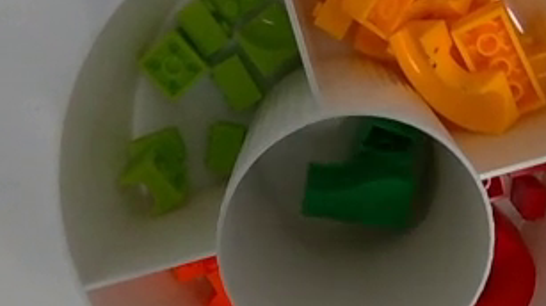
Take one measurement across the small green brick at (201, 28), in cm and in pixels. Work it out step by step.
True size ≈ 1.6 cm
Edges: (185, 6), (218, 50)
Size in the image = √((218 − 185)² + (50 − 6)²) = 55 px
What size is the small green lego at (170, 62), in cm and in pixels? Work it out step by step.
True size ≈ 1.6 cm
Edges: (155, 45), (191, 85)
Size in the image = √((191 − 155)² + (85 − 45)²) = 54 px
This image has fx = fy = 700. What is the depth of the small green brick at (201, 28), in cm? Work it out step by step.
Distance from the camera = focal length × true size ÷ size in the image = 700 × 1.6 ÷ 55 = 20.4 cm
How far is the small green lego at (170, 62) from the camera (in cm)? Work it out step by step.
Distance from the camera = focal length × true size ÷ size in the image = 700 × 1.6 ÷ 54 = 20.7 cm
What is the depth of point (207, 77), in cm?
22.6
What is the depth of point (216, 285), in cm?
23.4
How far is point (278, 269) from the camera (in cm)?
19.2
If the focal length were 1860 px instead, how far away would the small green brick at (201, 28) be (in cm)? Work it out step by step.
Distance from the camera = focal length × true size ÷ size in the image = 1860 × 1.6 ÷ 55 = 54.1 cm
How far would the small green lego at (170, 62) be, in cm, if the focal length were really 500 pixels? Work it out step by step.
Distance from the camera = focal length × true size ÷ size in the image = 500 × 1.6 ÷ 54 = 14.8 cm
